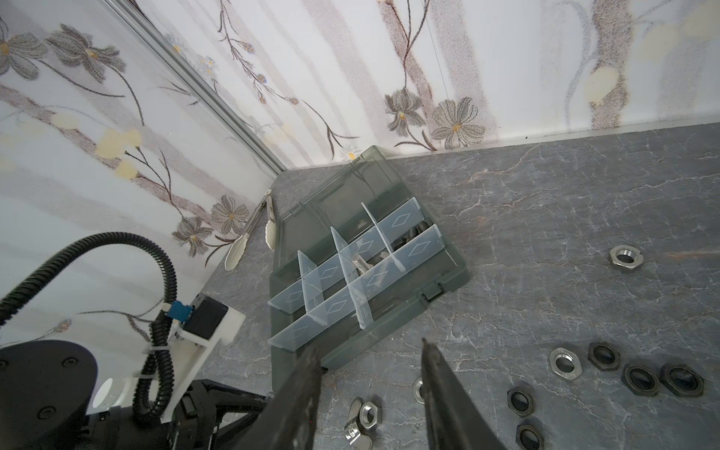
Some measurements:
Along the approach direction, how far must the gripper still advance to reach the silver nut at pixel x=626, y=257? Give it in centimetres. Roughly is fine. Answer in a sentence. Projected onto the approach axis, the distance from the fingertips to the silver nut at pixel x=626, y=257 comes to 16 centimetres.
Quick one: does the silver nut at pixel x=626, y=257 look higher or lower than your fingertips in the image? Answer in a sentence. The silver nut at pixel x=626, y=257 is higher in the image.
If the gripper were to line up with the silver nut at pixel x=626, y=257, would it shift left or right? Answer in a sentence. For alignment with the silver nut at pixel x=626, y=257, the direction of travel is right.
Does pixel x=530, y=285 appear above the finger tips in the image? Yes.
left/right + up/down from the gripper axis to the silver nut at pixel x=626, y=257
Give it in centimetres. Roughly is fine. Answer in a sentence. The sideways and vertical offset from the gripper's axis to the silver nut at pixel x=626, y=257 is 27 centimetres to the right and 7 centimetres down.
